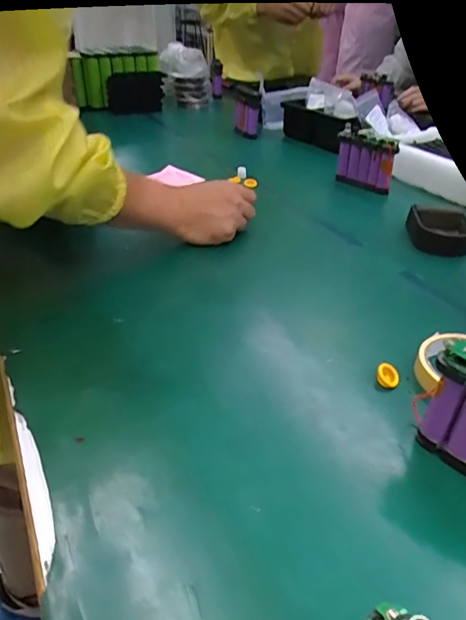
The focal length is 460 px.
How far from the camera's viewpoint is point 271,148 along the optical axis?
3.730ft

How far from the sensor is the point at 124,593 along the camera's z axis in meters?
0.26

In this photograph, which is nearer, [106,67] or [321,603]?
[321,603]

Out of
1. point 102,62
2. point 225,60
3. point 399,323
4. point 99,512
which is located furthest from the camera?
point 225,60

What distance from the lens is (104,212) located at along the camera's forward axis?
0.50m

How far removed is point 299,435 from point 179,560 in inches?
5.04

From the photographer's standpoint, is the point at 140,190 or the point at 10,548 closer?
the point at 140,190

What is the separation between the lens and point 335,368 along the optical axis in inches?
16.90

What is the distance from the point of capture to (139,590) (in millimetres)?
263

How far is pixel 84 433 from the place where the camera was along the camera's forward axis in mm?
358

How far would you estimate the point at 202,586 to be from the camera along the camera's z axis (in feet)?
0.89

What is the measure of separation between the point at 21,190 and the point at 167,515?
33.5cm

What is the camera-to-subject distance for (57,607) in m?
0.25

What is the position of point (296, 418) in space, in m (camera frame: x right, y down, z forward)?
(0.052, 0.088, 0.372)

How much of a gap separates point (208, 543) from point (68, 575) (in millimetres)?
83

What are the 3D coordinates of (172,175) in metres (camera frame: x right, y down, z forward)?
(-0.114, -0.253, 0.862)

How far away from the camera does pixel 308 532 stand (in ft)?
0.98

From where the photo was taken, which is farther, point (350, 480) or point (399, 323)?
point (399, 323)

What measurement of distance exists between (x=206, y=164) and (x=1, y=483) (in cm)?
87.4

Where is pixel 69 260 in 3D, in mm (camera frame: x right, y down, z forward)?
(-212, -64, 595)

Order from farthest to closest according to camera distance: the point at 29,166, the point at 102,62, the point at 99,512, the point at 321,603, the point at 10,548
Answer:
1. the point at 102,62
2. the point at 10,548
3. the point at 29,166
4. the point at 99,512
5. the point at 321,603

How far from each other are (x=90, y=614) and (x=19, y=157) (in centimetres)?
35.2

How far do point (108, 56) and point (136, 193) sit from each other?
1.02 metres
